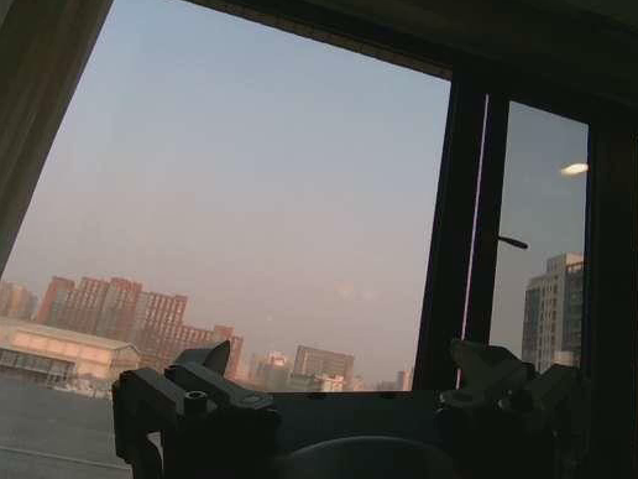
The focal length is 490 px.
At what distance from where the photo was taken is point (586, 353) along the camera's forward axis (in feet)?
5.024

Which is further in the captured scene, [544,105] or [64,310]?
[544,105]

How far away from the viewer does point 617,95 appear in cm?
170.8

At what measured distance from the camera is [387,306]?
144.1 centimetres

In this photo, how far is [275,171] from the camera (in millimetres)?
1478

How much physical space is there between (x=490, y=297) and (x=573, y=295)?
0.307m

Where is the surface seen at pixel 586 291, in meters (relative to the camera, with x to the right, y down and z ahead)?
(0.880, 0.171, 1.592)

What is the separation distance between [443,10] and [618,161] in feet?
2.682

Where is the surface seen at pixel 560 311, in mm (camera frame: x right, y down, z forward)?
(776, 230, 1555)

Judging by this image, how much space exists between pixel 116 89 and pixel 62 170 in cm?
29.5

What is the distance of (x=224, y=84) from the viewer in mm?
1522

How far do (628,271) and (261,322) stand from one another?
122.1 cm

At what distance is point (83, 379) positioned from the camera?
1.221 meters

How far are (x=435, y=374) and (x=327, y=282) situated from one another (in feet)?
1.355

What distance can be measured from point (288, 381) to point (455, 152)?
2.985ft

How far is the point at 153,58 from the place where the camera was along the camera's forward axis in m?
1.496

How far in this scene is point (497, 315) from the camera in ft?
4.957

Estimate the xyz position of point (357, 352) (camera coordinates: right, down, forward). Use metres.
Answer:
(0.111, 0.321, 1.385)

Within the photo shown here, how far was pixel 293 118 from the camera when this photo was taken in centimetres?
154.2
